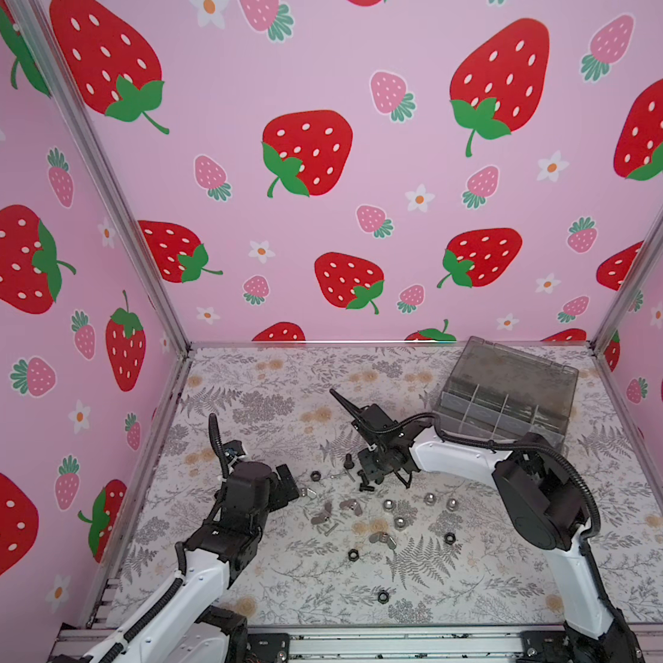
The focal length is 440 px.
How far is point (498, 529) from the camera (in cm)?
90.2
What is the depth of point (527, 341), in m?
1.278
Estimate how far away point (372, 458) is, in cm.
88.1
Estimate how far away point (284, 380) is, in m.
1.155
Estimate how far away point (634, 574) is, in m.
0.846
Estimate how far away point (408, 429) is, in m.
0.756
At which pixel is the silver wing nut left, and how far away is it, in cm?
(321, 516), 90.6 cm
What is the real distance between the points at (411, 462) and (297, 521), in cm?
33.7
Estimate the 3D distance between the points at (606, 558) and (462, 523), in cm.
28.4
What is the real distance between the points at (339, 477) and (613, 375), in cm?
82.8
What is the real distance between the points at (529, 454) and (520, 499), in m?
0.081
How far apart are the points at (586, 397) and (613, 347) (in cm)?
21.0
